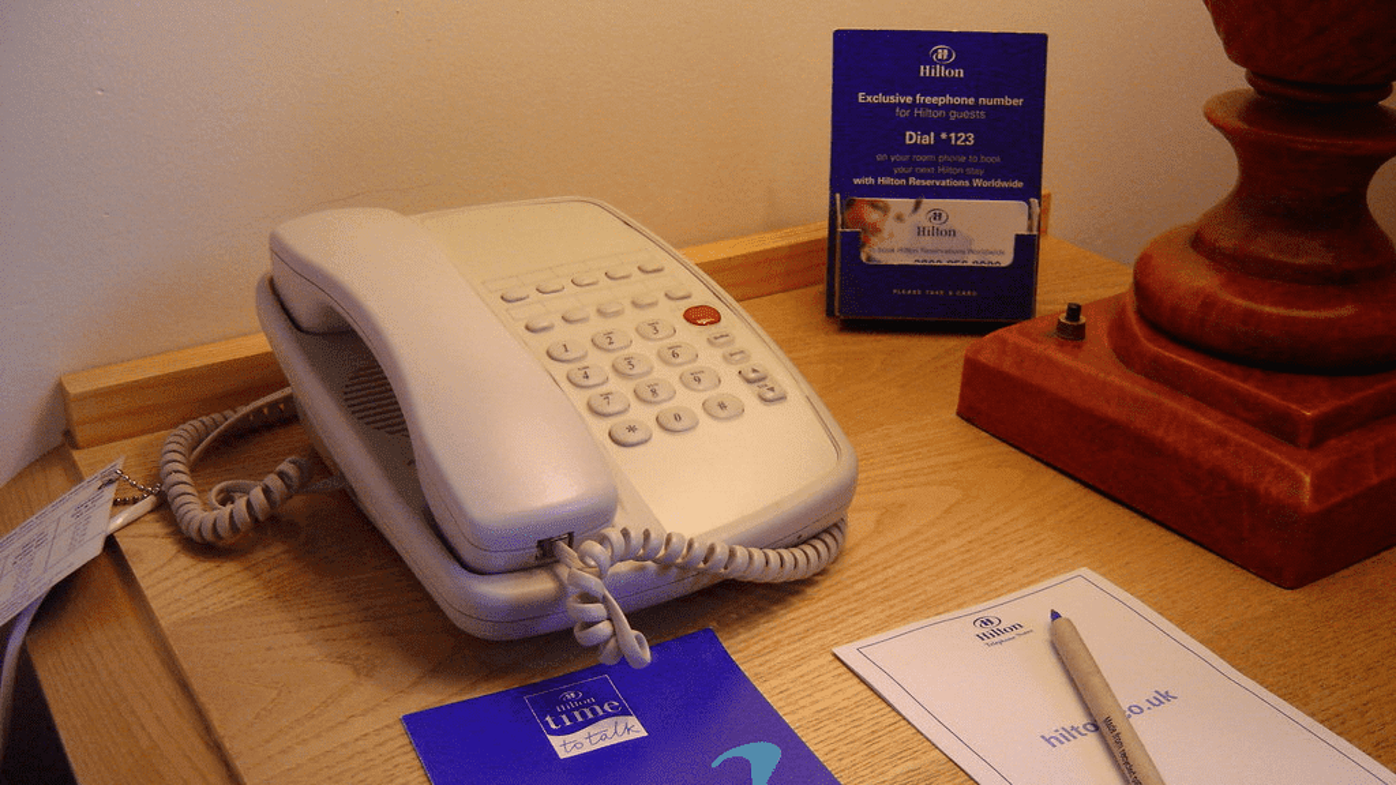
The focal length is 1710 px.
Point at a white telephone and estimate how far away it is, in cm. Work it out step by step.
Pixel: (550, 412)
Edge pixels: (262, 282), (839, 543)
Span in the image = √((839 − 262)² + (543 − 282)²) = 633 px
Actual span ≈ 22.5 cm
Depth = focal length × actual span ÷ span in the image = 1710 × 22.5 ÷ 633 = 60.8 cm
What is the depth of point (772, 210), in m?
0.887
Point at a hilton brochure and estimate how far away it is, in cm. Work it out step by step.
Pixel: (934, 175)
Edge pixels: (929, 318), (942, 33)
Span in the image = √((942 − 929)² + (318 − 33)²) = 285 px
Actual span ≈ 13.0 cm
Depth = focal length × actual span ÷ span in the image = 1710 × 13.0 ÷ 285 = 78.0 cm
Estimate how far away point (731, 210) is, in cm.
87.3
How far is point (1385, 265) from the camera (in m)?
0.652
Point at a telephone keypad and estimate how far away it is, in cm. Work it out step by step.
Pixel: (642, 349)
Edge pixels: (501, 285), (779, 402)
Span in the image = √((779 − 501)² + (402 − 285)²) = 302 px
Actual span ≈ 11.6 cm
Depth = focal length × actual span ÷ span in the image = 1710 × 11.6 ÷ 302 = 65.7 cm
